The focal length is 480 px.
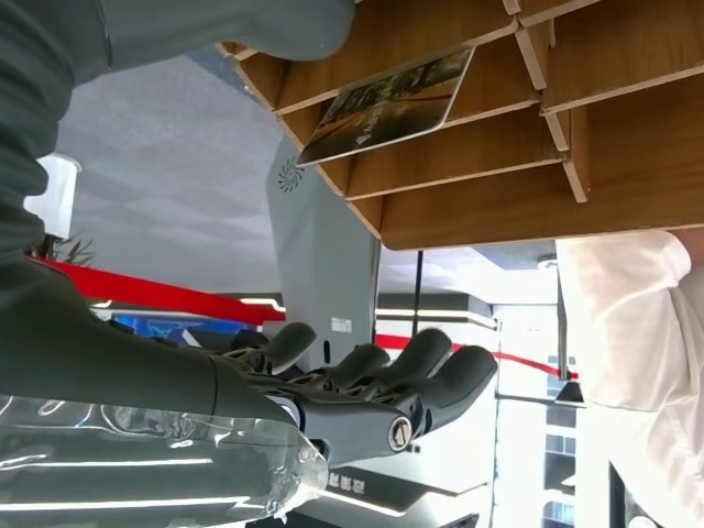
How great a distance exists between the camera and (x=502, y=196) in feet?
0.603

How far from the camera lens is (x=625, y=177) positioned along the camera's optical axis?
158 millimetres

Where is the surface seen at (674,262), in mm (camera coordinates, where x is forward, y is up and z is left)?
(383, 1, -267)

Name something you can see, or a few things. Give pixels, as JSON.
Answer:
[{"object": "card", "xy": [385, 105]}]

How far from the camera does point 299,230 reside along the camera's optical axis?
2.838 ft

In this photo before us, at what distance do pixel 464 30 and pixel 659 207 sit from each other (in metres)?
0.083

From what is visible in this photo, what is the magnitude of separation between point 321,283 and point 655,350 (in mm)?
564

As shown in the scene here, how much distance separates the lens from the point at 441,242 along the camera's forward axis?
192 millimetres

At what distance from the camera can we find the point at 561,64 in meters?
0.133

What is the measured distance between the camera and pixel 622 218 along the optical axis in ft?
0.504

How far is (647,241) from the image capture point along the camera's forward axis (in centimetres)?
38.0

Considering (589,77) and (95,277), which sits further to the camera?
(95,277)

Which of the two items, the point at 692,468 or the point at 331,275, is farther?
the point at 331,275

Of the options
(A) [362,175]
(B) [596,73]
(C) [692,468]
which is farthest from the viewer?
(C) [692,468]

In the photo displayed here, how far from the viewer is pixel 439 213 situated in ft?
0.650

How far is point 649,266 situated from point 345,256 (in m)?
0.554

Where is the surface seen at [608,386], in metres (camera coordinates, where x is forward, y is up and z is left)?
(0.391, -0.103, -0.216)
